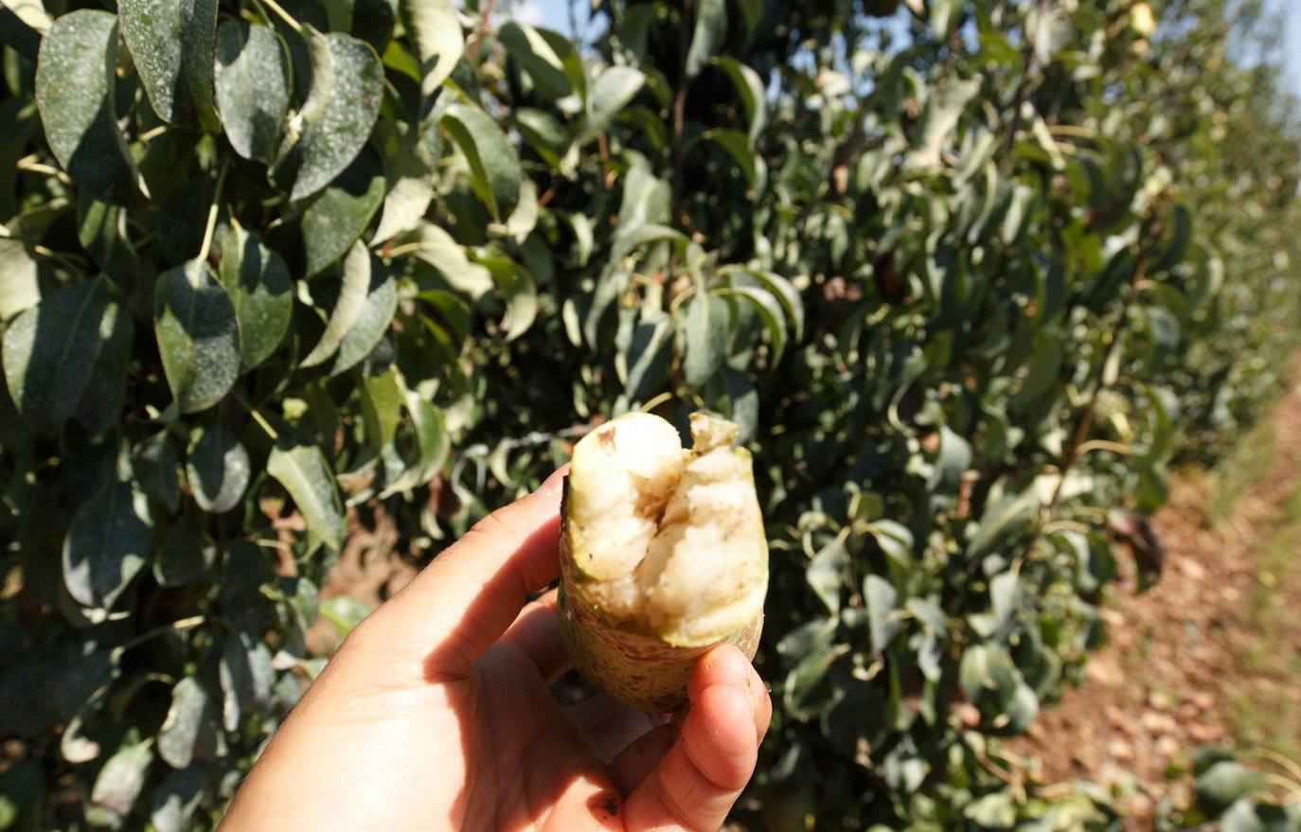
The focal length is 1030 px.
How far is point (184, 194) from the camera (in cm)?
36.5
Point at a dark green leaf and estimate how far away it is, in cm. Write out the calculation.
Location: (86, 105)
Endpoints: (68, 14), (107, 202)
Apparent span = √((107 - 68)² + (202 - 14)²) = 192 px
Physical span ≈ 6.1 cm
Distance from the camera = focal length · physical span / apparent span = 1030 · 6.1 / 192 = 32.7 cm
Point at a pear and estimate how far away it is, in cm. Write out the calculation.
Location: (660, 554)
Endpoints: (644, 710), (673, 427)
Apparent span = √((673 - 644)² + (710 - 427)²) = 284 px
Physical span ≈ 8.6 cm
Distance from the camera = focal length · physical span / apparent span = 1030 · 8.6 / 284 = 31.2 cm
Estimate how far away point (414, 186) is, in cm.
39.9
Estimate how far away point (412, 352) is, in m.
0.478
